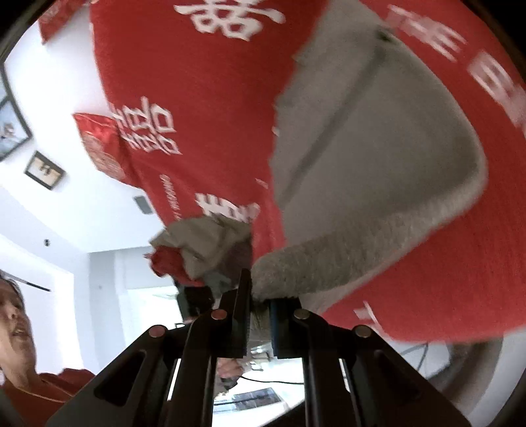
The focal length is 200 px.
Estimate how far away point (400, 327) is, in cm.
16.4
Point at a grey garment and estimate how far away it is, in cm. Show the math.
Pixel: (203, 239)
Edges: (186, 219), (223, 259)
Size in pixels = sqrt((223 - 186)^2 + (259 - 219)^2) = 54 px
Physical size ≈ 29.4 cm
Depth = focal length * physical size / size in pixels = 200 * 29.4 / 54 = 108.9 cm
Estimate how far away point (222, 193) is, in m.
0.840
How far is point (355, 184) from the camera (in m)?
0.202
